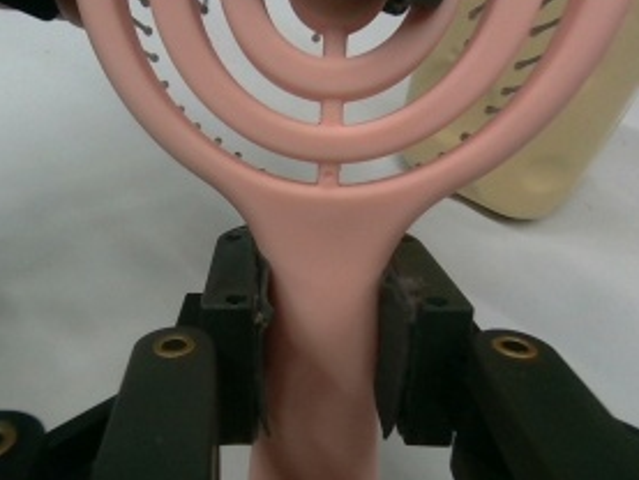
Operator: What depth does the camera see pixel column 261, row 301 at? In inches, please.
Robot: 3.1 in
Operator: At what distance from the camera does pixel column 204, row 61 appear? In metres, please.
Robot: 0.063 m
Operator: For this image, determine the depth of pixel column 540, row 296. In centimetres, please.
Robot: 22.0 cm
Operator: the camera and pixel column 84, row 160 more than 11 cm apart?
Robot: Yep
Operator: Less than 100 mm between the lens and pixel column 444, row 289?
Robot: Yep
